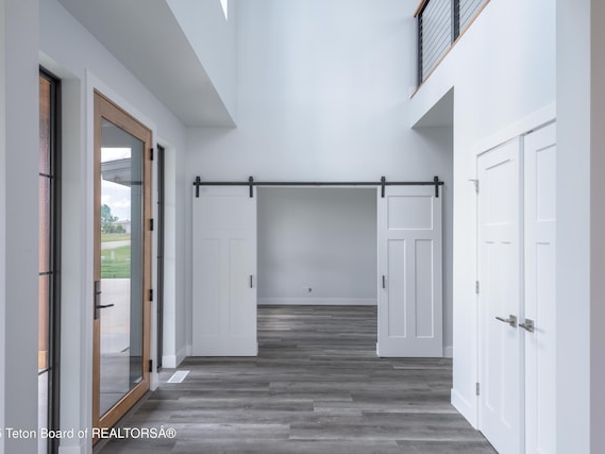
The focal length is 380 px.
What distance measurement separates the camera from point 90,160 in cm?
238

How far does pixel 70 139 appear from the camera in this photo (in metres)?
2.27

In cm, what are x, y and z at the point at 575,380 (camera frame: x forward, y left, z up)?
(119, -87, -49)

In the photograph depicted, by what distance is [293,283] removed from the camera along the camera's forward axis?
7.90 metres

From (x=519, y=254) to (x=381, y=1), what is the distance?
12.2ft

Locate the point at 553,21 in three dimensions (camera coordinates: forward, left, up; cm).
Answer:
(195, -130, 107)

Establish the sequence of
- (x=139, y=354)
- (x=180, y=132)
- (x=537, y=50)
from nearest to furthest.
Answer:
1. (x=537, y=50)
2. (x=139, y=354)
3. (x=180, y=132)

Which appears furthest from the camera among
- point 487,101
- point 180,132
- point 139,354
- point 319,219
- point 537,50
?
point 319,219

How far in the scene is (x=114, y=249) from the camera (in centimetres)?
282

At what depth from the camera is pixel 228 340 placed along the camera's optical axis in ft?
14.6

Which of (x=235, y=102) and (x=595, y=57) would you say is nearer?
(x=595, y=57)

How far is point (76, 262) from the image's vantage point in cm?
226

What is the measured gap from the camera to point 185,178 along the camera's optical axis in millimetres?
4455

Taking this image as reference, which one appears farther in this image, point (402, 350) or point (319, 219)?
point (319, 219)

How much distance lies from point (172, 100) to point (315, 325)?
398 cm

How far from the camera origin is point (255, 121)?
4.54 meters

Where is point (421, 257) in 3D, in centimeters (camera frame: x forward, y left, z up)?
(445, -141, -37)

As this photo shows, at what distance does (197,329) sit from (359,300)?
4174mm

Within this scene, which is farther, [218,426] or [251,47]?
[251,47]

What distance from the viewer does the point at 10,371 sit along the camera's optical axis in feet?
3.38

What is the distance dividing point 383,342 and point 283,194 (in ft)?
13.8

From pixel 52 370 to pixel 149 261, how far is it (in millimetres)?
1252

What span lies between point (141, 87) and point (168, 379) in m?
2.74
